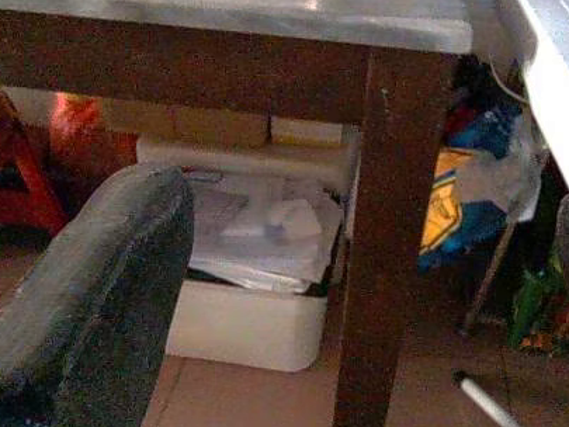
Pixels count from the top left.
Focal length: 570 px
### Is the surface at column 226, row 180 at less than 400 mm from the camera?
Nope.

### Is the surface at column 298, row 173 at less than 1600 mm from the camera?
Yep.

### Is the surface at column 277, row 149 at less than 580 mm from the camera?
Nope.

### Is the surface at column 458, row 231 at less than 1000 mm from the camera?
Yep.

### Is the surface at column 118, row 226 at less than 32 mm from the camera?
Nope.

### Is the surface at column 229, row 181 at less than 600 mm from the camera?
Nope.

